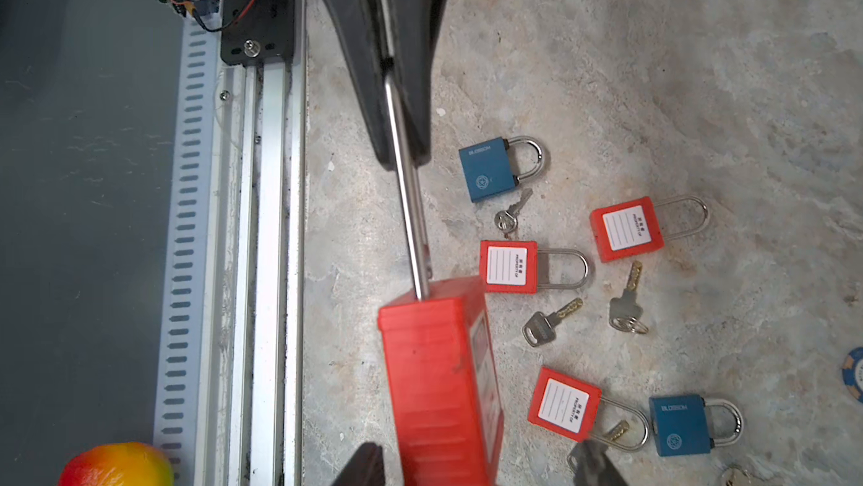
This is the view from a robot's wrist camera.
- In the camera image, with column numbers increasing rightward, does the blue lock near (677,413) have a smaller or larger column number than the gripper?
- Larger.
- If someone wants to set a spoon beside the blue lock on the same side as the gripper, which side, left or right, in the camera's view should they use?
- Left.
